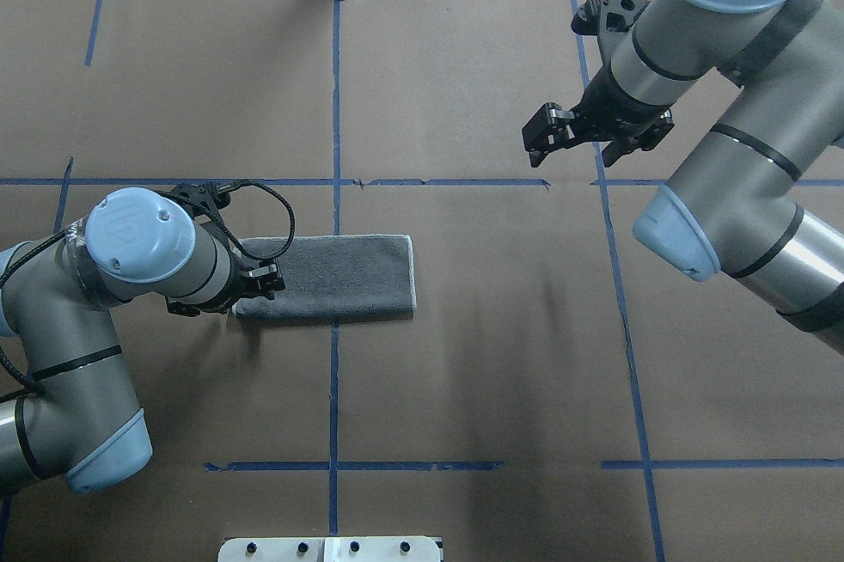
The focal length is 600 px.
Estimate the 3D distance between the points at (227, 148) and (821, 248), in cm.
73.5
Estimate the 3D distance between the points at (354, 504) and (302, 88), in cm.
61.9
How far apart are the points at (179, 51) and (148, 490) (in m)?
0.665
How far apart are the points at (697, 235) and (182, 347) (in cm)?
61.5
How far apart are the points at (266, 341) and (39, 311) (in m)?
0.351
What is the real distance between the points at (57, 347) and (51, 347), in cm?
0.5
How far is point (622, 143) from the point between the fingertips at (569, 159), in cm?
7.7
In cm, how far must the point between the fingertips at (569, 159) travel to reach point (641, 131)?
13.0
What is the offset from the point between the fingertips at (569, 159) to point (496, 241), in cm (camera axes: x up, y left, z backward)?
-9.6, 5.5, -13.6
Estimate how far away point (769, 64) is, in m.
0.450
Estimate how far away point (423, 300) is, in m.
0.830
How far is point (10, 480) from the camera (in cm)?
49.4
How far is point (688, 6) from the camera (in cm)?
45.6
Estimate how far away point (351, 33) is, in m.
0.991
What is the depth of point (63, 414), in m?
0.503
